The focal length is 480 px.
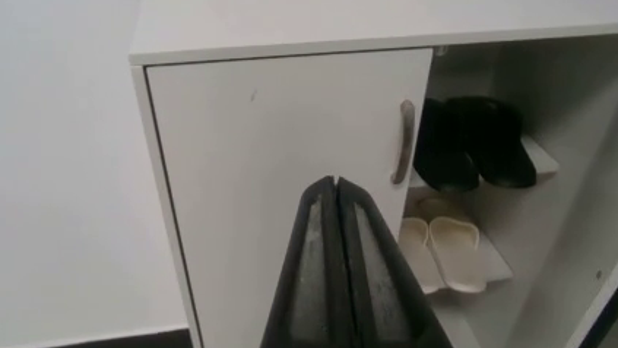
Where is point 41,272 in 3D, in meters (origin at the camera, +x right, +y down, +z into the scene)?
(-0.362, 0.133, 0.633)

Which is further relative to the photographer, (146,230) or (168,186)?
(146,230)

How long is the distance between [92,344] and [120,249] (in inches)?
7.91

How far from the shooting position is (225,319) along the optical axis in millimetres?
431

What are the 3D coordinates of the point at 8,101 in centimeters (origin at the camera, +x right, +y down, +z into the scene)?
(-31.5, -7.5, 50.2)

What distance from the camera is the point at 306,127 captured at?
1.104 ft

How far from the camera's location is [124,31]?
1.593ft

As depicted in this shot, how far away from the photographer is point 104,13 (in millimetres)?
475

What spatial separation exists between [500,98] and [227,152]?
0.390 metres

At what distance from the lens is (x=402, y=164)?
37.3 centimetres

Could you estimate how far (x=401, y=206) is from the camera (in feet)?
1.332

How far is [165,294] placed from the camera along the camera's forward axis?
70.2cm

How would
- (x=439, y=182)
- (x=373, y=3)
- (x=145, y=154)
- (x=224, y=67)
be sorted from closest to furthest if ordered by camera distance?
(x=224, y=67)
(x=373, y=3)
(x=439, y=182)
(x=145, y=154)

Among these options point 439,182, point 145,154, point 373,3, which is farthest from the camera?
point 145,154

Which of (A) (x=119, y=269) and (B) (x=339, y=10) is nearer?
(B) (x=339, y=10)

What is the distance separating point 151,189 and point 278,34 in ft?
1.142

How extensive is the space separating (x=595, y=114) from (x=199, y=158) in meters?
0.349

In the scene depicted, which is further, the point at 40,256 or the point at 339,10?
the point at 40,256

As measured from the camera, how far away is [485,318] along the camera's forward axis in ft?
2.148

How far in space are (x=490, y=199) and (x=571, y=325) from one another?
0.189m

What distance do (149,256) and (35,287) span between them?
16.4 centimetres

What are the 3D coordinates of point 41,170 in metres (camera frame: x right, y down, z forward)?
(-0.309, -0.004, 0.550)

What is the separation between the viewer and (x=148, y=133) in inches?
12.05
